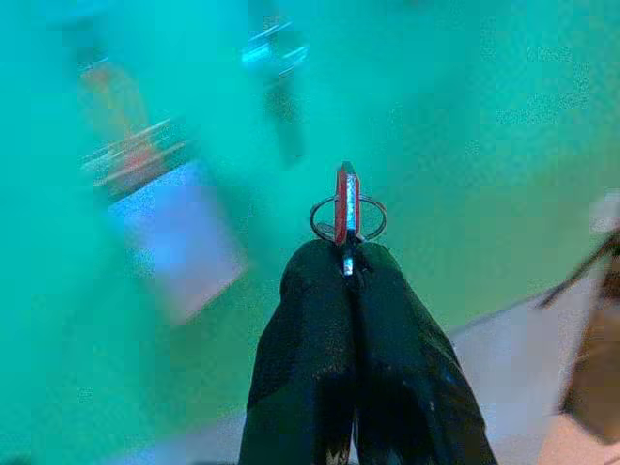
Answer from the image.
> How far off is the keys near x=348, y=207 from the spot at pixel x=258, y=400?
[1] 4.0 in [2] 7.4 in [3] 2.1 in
[3] 2.1 in
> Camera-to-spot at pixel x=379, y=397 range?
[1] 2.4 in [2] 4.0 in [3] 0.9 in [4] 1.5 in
[1] 2.4 in
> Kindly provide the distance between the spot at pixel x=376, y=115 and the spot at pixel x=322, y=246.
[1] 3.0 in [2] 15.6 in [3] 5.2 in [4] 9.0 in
[3] 5.2 in
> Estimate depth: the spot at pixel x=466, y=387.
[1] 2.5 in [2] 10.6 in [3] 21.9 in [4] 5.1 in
[1] 2.5 in
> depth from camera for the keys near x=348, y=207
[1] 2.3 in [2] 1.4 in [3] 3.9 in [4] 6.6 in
[3] 3.9 in
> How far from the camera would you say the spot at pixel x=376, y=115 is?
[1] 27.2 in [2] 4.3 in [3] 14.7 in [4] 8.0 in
[4] 8.0 in
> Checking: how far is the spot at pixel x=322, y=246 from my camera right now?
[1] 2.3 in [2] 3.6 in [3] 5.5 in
[2] 3.6 in
